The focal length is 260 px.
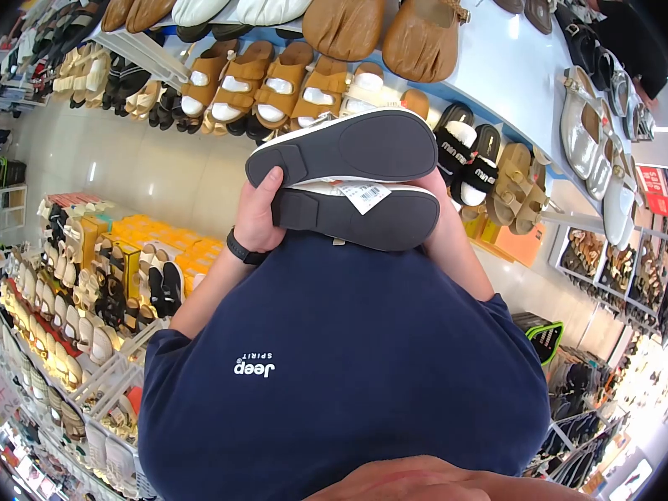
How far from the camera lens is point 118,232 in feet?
4.014

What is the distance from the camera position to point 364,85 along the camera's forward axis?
0.470 m

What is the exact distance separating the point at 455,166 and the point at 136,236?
167.0cm

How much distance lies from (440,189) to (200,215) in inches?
68.53

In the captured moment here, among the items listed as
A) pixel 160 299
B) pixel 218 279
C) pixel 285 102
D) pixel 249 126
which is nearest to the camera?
pixel 218 279

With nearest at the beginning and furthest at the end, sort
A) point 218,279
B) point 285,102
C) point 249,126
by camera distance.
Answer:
1. point 218,279
2. point 285,102
3. point 249,126

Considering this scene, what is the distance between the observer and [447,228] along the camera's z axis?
34.4 cm

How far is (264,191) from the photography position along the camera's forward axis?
0.281 metres

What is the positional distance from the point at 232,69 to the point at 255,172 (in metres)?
0.394

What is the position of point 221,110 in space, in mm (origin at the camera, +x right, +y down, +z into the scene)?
(-261, -333, 499)

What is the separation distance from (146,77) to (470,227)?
4.786 feet

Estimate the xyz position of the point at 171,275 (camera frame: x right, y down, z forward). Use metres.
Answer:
(-0.730, 0.109, 0.987)

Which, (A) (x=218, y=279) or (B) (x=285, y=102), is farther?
(B) (x=285, y=102)

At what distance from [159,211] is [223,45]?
158.1cm

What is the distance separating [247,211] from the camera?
301 mm

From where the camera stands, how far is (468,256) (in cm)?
36.6

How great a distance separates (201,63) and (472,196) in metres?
0.759

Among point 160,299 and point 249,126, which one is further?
point 160,299

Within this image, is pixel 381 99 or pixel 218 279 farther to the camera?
pixel 381 99

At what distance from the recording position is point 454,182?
583mm

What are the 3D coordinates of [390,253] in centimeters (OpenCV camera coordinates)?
(7.6, 0.4, 33.9)

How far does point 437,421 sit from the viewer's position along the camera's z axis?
152 mm

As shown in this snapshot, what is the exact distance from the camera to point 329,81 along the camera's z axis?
46.9cm
